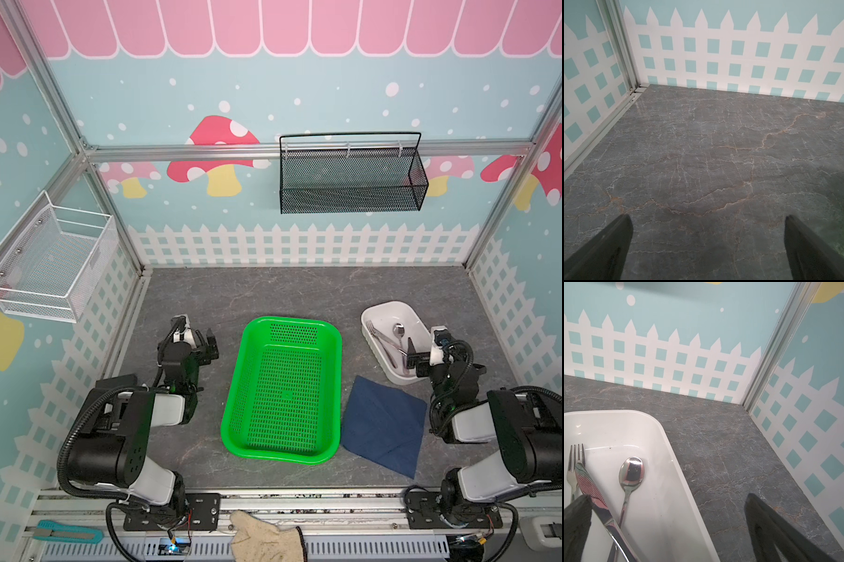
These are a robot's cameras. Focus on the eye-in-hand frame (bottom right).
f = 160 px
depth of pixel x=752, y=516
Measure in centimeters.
9.6 centimeters
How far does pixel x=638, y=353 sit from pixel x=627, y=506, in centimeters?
37.5 centimeters
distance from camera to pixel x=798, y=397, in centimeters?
41.5 centimeters
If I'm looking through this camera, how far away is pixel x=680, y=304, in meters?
0.379 meters
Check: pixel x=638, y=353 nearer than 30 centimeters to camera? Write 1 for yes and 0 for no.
0
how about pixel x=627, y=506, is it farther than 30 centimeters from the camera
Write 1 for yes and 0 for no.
0
